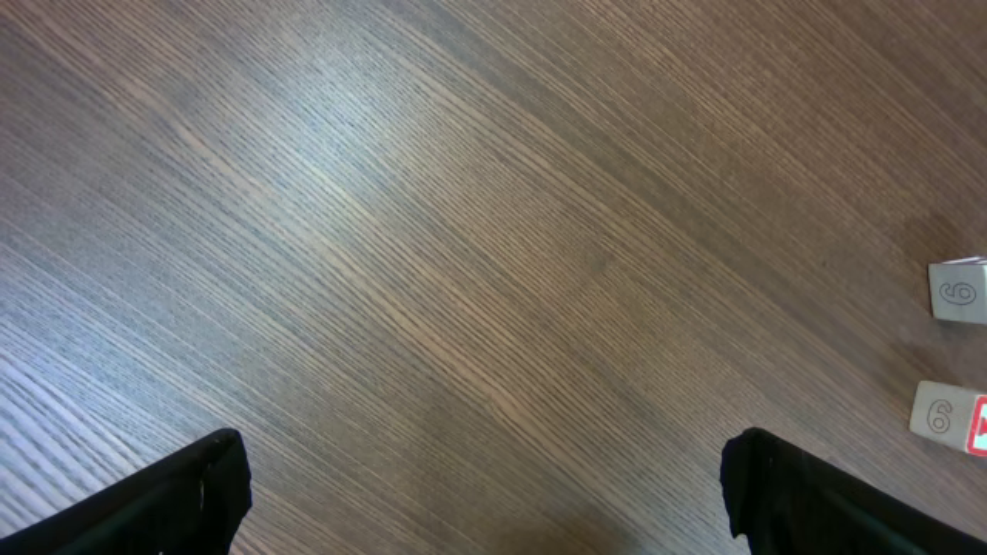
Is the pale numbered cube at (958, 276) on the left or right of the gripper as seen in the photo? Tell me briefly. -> Right, no doubt.
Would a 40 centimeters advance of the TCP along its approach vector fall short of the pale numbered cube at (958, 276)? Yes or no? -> no
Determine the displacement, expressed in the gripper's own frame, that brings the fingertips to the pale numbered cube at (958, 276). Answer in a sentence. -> The gripper should go 23.8 centimeters right, 3.9 centimeters down and 15.9 centimeters forward.
